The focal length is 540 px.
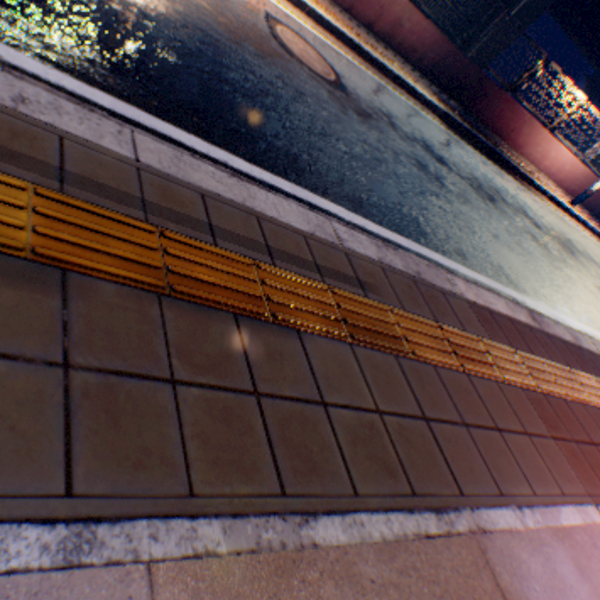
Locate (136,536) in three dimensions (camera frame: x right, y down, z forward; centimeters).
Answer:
(-39, 54, 133)

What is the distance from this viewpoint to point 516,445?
10.4ft

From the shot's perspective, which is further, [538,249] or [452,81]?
[452,81]

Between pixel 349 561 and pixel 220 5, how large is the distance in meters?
5.57

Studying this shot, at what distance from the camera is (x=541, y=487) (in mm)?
3068

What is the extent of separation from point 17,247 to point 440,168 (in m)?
7.36

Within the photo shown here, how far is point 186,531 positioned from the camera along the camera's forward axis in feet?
4.71

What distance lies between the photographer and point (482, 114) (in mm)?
14683

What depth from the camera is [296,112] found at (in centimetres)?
495

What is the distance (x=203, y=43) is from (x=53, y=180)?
3164 mm

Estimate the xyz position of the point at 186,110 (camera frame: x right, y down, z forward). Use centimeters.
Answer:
(-75, -125, 334)

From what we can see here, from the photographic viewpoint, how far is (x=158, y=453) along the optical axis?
1.50 meters

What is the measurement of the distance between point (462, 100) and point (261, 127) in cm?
1164

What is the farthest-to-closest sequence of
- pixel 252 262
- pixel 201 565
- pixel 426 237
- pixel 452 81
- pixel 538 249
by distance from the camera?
pixel 452 81 > pixel 538 249 > pixel 426 237 > pixel 252 262 > pixel 201 565

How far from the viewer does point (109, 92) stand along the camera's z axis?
2.80 m

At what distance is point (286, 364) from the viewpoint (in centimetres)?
213

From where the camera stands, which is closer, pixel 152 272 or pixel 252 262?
pixel 152 272

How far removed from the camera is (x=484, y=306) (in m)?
4.36

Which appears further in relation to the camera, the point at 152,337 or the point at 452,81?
the point at 452,81

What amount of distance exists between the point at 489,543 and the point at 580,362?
11.2 ft

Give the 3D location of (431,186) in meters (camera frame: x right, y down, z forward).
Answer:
(1.63, -1.47, 6.84)

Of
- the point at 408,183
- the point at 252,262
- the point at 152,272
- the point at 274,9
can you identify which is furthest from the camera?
the point at 274,9

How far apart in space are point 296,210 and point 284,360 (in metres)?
1.18
